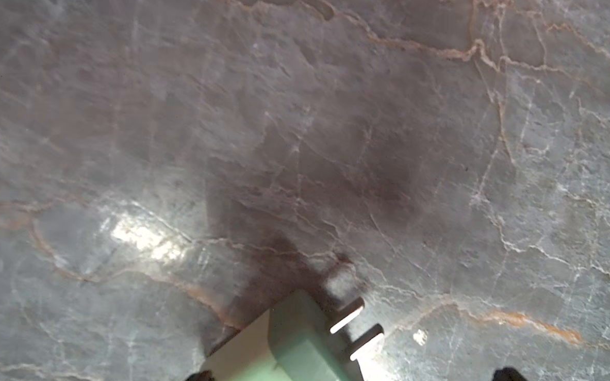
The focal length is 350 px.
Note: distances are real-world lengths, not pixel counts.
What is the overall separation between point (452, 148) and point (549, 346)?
0.331 feet

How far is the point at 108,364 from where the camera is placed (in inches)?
5.23

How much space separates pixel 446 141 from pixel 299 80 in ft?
0.192

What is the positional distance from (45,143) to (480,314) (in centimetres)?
16.8

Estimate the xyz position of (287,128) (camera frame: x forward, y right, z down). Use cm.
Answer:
(12.3, -0.5, -2.0)

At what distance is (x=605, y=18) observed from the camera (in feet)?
0.401

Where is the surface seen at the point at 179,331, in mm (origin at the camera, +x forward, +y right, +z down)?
(133, -44, 47)

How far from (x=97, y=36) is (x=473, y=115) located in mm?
128

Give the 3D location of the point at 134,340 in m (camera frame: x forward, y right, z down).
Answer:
(0.132, -0.059, 0.050)

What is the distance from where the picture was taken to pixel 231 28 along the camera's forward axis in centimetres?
11.6

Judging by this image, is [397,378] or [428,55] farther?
[397,378]

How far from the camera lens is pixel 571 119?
0.129 m

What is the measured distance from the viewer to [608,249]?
5.52 inches

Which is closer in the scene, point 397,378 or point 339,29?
point 339,29

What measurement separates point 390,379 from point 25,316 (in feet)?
0.436

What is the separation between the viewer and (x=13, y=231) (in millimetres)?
123

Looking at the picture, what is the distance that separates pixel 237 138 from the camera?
122 millimetres

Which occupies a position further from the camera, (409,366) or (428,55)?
(409,366)

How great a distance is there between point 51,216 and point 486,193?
0.153m

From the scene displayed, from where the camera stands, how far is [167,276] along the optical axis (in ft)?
0.423

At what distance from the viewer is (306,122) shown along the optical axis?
12.3cm
